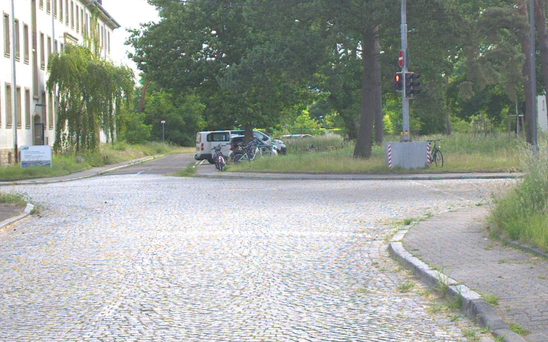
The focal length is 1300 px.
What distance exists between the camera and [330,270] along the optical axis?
14611 millimetres

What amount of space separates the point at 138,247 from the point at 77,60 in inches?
2266

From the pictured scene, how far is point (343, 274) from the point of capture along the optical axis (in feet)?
46.7

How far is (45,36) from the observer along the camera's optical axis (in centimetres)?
7309

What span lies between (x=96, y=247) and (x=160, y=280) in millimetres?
4516

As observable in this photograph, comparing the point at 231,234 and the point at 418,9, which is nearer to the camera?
the point at 231,234

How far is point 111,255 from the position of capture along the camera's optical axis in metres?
16.6

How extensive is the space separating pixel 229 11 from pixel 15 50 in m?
10.6

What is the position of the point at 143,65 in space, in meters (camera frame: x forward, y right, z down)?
(75.87, -7.63, -6.14)

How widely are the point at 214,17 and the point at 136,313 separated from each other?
51.7 m

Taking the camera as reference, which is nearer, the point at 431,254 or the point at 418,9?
the point at 431,254

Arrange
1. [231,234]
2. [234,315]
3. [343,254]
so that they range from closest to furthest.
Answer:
[234,315] < [343,254] < [231,234]

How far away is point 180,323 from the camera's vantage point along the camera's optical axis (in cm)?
1067

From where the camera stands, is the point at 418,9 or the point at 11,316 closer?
the point at 11,316

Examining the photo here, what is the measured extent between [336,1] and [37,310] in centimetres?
3813

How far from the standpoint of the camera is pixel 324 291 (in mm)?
12610

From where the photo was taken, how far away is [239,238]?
62.1 ft

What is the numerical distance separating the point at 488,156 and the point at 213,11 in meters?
18.1

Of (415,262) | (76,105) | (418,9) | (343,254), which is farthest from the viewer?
(76,105)

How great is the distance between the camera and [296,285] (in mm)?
13147

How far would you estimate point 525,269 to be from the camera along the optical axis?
525 inches

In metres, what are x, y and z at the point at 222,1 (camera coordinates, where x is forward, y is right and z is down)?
(63.51, -2.50, -8.28)

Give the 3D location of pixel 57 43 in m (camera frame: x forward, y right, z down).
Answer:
(76.61, -12.86, -7.50)
